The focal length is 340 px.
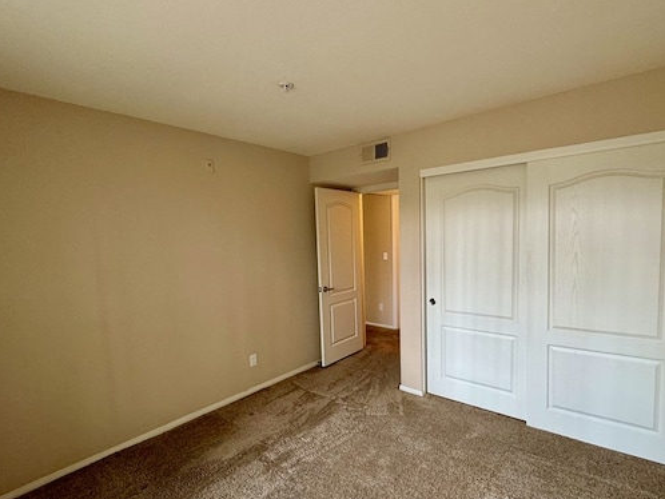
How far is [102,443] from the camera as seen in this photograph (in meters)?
2.37

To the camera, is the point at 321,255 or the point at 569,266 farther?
the point at 321,255

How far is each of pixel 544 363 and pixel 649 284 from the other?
828 mm

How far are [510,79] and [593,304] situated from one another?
153 centimetres

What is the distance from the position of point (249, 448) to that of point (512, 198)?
2.66 metres

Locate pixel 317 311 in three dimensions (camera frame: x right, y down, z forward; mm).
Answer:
(-168, 754, 3997)

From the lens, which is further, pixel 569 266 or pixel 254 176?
pixel 254 176

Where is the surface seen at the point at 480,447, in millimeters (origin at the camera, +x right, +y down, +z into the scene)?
(1021, 1372, 2196)

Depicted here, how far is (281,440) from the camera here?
2407 mm

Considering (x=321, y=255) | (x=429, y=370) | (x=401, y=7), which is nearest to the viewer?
(x=401, y=7)

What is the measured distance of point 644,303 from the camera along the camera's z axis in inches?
77.3

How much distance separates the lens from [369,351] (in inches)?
171

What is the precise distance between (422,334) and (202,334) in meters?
1.94

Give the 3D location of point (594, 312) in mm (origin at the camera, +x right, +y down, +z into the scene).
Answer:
(1742, 427, 2136)

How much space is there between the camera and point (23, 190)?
2145mm

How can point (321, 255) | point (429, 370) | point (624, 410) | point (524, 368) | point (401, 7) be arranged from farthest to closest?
point (321, 255), point (429, 370), point (524, 368), point (624, 410), point (401, 7)

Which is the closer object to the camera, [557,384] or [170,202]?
[557,384]

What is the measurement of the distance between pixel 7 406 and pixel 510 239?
11.3 feet

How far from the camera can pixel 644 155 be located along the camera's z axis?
1972 mm

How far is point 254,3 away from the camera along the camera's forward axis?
1.45 meters

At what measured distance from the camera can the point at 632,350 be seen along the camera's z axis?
6.57 feet

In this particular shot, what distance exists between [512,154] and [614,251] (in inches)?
36.9

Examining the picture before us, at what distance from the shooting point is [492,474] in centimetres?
193
